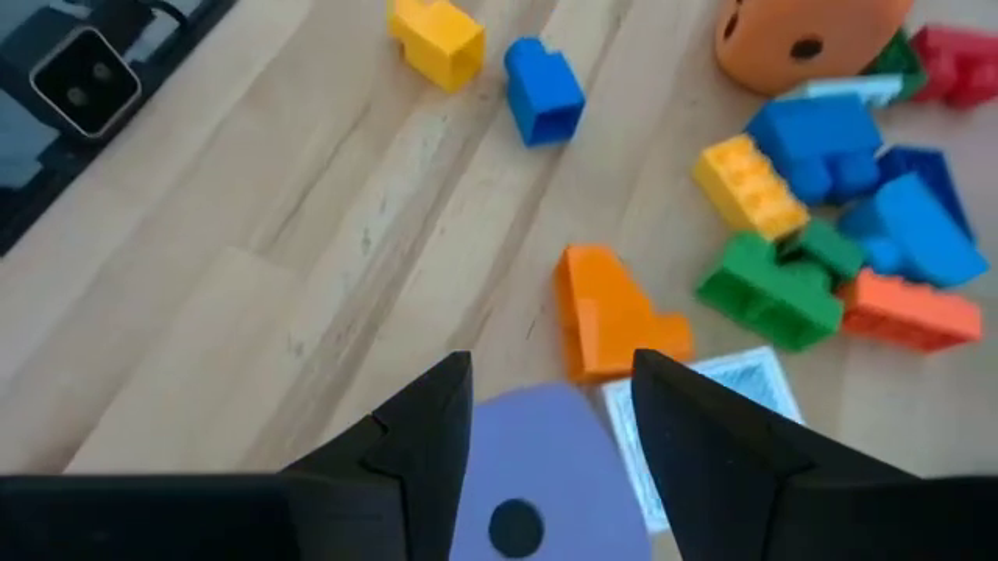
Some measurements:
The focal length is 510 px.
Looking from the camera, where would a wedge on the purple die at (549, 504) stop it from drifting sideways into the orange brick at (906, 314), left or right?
right
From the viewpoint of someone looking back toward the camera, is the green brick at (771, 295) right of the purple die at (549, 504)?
no
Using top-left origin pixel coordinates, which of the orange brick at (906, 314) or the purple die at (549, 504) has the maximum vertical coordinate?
the purple die
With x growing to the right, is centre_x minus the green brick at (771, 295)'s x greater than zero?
no
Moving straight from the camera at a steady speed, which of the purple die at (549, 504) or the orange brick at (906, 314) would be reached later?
the orange brick
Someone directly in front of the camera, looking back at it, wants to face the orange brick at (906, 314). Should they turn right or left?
left
